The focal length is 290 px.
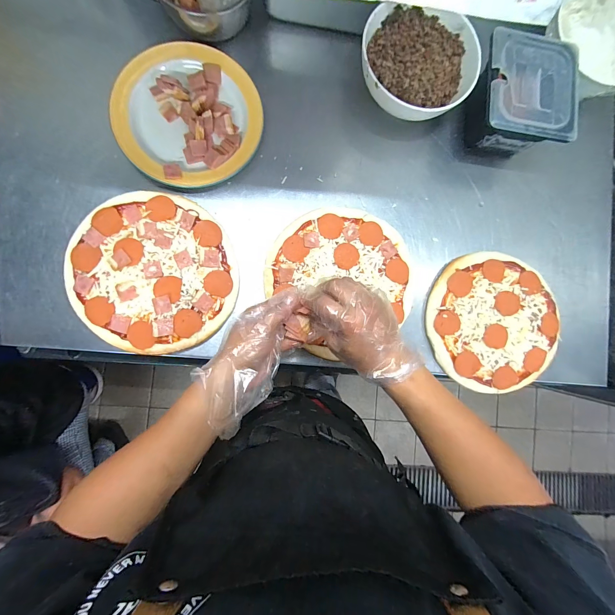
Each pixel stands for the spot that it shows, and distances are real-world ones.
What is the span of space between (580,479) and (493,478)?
1923mm

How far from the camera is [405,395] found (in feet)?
1.09

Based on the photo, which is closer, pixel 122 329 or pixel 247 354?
pixel 247 354

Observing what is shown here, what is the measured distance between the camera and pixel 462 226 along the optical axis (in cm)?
55.9

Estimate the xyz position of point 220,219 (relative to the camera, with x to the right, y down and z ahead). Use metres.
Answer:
(-0.151, -0.153, 0.508)

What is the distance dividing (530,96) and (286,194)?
17.55 inches

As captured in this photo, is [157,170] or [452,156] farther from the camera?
[452,156]

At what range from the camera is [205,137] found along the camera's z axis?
50.1 centimetres

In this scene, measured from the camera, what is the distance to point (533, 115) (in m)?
0.48

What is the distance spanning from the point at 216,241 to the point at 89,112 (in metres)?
0.30

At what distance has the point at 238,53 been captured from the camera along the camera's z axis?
1.879ft

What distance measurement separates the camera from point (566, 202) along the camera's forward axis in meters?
0.59

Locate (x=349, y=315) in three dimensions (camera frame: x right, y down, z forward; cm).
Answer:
(4.4, 0.9, 31.1)

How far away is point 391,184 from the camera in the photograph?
551 millimetres

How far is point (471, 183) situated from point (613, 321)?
1.431ft

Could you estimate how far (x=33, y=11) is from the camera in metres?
0.57

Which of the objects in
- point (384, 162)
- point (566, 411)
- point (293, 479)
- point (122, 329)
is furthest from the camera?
point (566, 411)

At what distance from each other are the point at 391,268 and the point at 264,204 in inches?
10.02

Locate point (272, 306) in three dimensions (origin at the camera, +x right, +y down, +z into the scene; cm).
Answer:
(-4.2, -0.1, 35.5)

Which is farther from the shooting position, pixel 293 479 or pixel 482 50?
pixel 482 50

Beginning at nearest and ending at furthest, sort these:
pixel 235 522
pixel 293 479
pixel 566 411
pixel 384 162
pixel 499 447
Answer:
pixel 235 522, pixel 293 479, pixel 499 447, pixel 384 162, pixel 566 411

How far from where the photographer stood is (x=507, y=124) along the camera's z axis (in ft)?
1.54

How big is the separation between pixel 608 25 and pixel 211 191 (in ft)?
2.51
